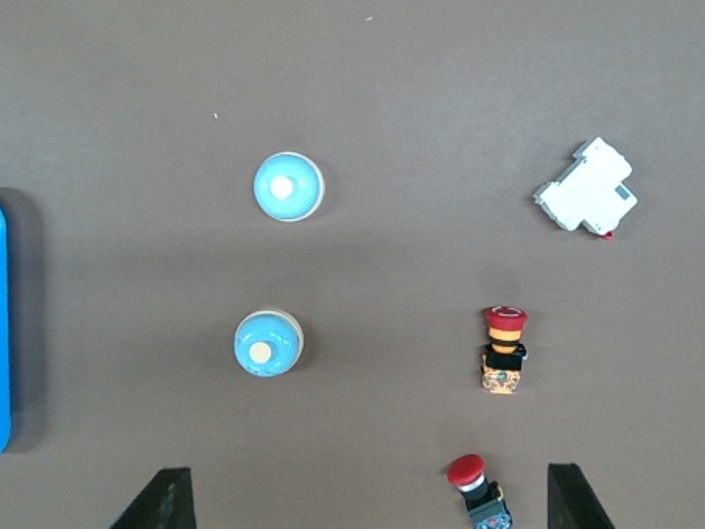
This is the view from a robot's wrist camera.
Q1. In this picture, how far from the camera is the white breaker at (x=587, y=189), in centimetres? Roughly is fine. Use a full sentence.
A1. In this image, the depth of the white breaker at (x=587, y=189) is roughly 51 cm.

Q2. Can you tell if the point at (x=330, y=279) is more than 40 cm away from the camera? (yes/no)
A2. Yes

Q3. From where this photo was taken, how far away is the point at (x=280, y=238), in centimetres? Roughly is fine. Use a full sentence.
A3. The range from the camera to the point at (x=280, y=238) is 58 cm.

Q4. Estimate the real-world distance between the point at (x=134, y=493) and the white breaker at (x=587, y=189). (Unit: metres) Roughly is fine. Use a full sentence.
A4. The direct distance between the point at (x=134, y=493) and the white breaker at (x=587, y=189) works out to 0.53 m.

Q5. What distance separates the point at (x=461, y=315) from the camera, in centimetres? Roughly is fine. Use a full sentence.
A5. The range from the camera to the point at (x=461, y=315) is 57 cm.

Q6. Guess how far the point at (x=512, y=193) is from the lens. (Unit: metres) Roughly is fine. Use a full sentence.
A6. In this image, the depth of the point at (x=512, y=193) is roughly 0.55 m.

